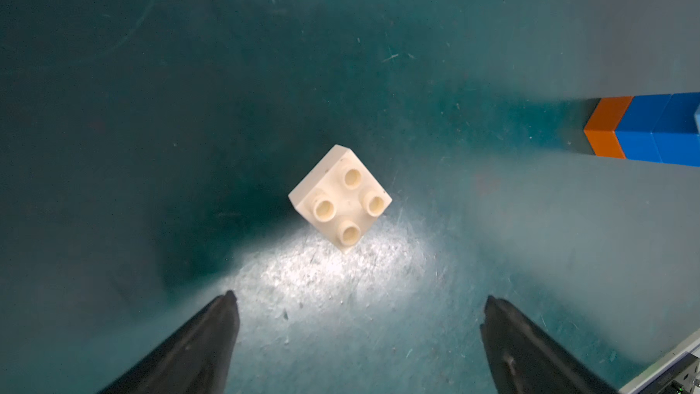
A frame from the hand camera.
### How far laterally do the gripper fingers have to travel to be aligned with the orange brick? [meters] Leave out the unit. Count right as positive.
0.182

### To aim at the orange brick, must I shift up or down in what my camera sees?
up

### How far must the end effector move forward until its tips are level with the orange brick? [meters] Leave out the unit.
0.125

